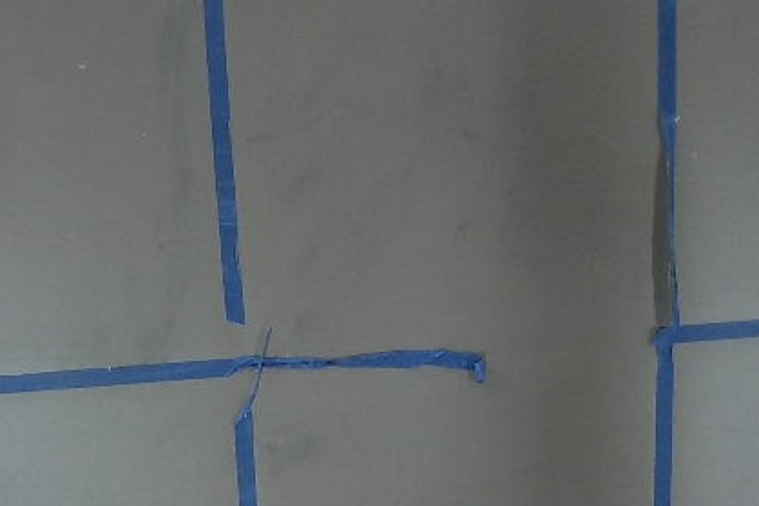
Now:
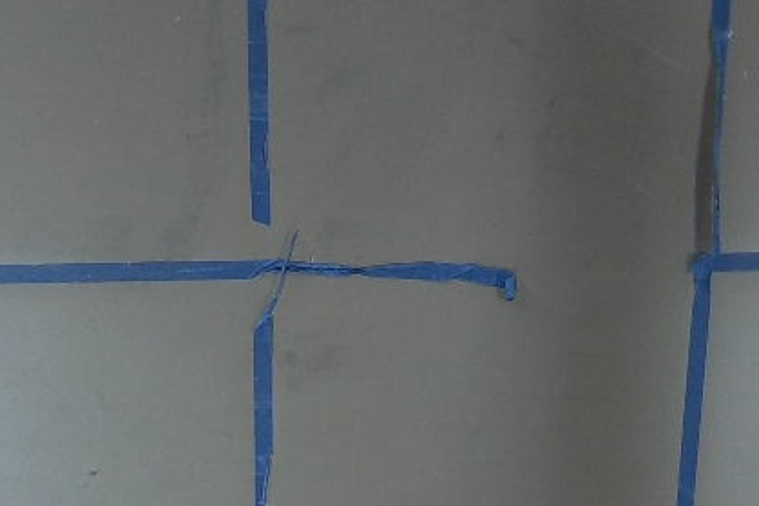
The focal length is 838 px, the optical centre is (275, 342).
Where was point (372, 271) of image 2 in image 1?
[345, 362]
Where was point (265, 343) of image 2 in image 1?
[246, 437]
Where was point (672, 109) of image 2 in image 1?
[626, 192]
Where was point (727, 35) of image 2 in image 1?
[674, 120]
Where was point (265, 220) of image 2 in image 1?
[239, 319]
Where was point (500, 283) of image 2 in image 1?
[471, 366]
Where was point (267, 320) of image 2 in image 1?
[246, 414]
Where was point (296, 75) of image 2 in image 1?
[261, 180]
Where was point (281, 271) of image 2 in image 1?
[258, 367]
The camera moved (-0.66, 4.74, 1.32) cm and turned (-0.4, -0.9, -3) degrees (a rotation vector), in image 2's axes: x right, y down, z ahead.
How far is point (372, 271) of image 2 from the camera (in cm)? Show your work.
Match in image 1: (345, 362)
Lens distortion: small
With the camera's turn undone = (345, 362) rotated by (0.4, 0.9, 3) degrees = (357, 360)
Parallax in y = 360 − 271 = 89 px
Pixels from centre = 360 − 342 = 18 px
Depth = (focal length × move down − pixels from centre × move ahead) / parallax = (838 × 4.74 − 18 × 1.32) / 89 = (3972.12 − 23.76) / 89 = 3948.36 / 89 = 44.4 cm
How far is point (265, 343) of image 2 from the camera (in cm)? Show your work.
Match in image 1: (246, 437)
Lens distortion: small
With the camera's turn undone = (246, 437) rotated by (0.4, 0.9, 3) degrees = (254, 430)
Parallax in y = 430 − 343 = 87 px
Pixels from centre = 430 − 342 = 88 px
Depth = (focal length × move down − pixels from centre × move ahead) / parallax = (838 × 4.74 − 88 × 1.32) / 87 = (3972.12 − 116.16) / 87 = 3855.96 / 87 = 44.3 cm
